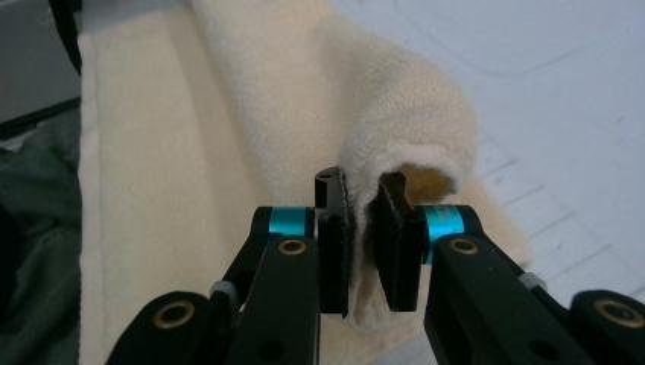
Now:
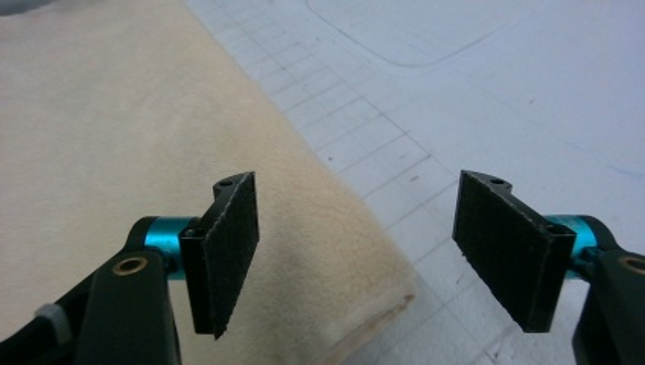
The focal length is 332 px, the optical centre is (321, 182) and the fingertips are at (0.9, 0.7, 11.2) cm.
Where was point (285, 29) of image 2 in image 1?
[375, 28]
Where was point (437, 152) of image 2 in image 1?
[521, 159]
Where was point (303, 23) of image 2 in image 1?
[392, 24]
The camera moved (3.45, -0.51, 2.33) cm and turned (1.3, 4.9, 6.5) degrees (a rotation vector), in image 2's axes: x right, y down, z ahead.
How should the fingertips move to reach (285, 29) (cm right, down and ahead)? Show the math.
Same point in image 1: (375, 28)
Lens distortion: small
With the camera's turn undone = (375, 28) rotated by (-1.3, -4.9, -6.5) degrees = (329, 35)
Parallax in x = 329 - 285 = 44 px
Pixels from centre = 329 - 321 = 8 px
Depth = (focal length * move right - pixels from centre * move ahead) / parallax = (332 * 3.45 - 8 * 2.33) / 44 = (1145.4 - 18.64) / 44 = 1126.76 / 44 = 25.6 cm
Right of the camera = (x - centre x) * depth / focal length = (285 - 321) * 25.6 / 332 = -2.8 cm
Down from the camera = (y - centre y) * depth / focal length = (29 - 182) * 25.6 / 332 = -11.8 cm
From the fingertips = (right, down, depth) - fingertips = (-2.8, -11.8, 25.6) - (0.9, 0.7, 11.2) = (-3.7, -12.5, 14.4) cm
If I closed now, would that point be between the fingertips? no
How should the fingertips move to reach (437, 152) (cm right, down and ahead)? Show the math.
Same point in image 1: (521, 159)
Lens distortion: small
With the camera's turn undone = (521, 159) rotated by (-1.3, -4.9, -6.5) degrees = (481, 148)
Parallax in x = 481 - 437 = 44 px
Pixels from centre = 481 - 321 = 160 px
Depth = (focal length * move right - pixels from centre * move ahead) / parallax = (332 * 3.45 - 160 * 2.33) / 44 = (1145.4 - 372.8) / 44 = 772.6 / 44 = 17.6 cm
Right of the camera = (x - centre x) * depth / focal length = (437 - 321) * 17.6 / 332 = 6.1 cm
Down from the camera = (y - centre y) * depth / focal length = (152 - 182) * 17.6 / 332 = -1.6 cm
From the fingertips = (right, down, depth) - fingertips = (6.1, -1.6, 17.6) - (0.9, 0.7, 11.2) = (5.2, -2.3, 6.4) cm
If I closed now, would that point be between the fingertips? no
